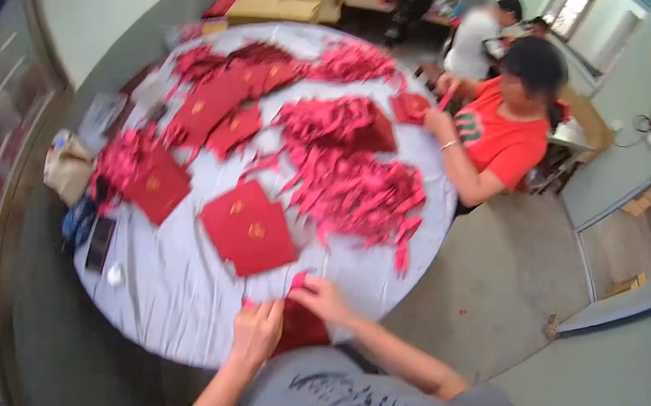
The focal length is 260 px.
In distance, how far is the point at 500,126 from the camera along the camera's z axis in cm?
69.4

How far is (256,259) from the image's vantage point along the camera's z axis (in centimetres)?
52.3

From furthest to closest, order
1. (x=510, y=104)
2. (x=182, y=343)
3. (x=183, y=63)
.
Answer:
(x=183, y=63)
(x=510, y=104)
(x=182, y=343)

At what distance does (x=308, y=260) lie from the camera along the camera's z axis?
55.6 centimetres

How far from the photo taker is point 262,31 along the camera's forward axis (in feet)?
3.32

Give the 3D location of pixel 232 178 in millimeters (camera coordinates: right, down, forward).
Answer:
(-236, -63, 627)

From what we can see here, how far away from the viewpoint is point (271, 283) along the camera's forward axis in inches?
20.68

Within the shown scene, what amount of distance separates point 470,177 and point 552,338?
68.06 inches

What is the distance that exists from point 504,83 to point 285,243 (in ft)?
2.84

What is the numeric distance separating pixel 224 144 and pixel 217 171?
0.09 m

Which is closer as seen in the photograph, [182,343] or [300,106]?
[182,343]

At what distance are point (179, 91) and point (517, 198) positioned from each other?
2.42 metres

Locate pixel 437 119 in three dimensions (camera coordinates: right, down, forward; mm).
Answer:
(326, -253, 693)

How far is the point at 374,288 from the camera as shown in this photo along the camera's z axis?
21.18 inches

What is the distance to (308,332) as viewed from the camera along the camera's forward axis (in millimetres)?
450

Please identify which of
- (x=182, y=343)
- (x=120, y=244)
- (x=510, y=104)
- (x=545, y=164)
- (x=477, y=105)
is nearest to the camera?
(x=182, y=343)

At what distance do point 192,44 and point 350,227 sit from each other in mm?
1102

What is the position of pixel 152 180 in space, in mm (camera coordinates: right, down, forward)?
(-432, -59, 544)

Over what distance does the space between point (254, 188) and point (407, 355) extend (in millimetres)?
471

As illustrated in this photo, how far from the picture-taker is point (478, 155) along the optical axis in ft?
2.26

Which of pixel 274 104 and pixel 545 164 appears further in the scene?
pixel 545 164

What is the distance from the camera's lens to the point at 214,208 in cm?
56.1

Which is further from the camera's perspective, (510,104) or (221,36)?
(221,36)
